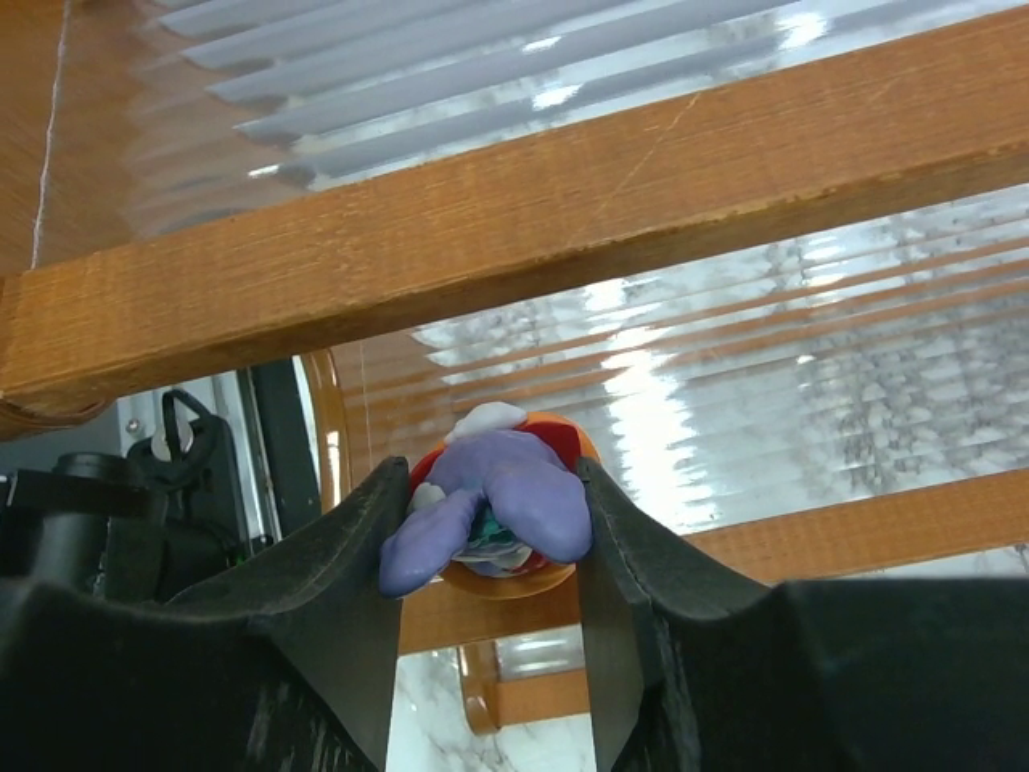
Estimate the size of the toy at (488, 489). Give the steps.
Physical size: about 4.7 cm
Edges: (483, 594), (493, 405)
Size in pixels = sqrt((493 - 483)^2 + (594 - 405)^2) = 189 px
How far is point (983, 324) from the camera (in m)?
0.350
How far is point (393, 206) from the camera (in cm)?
8.3
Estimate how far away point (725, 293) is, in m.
0.385
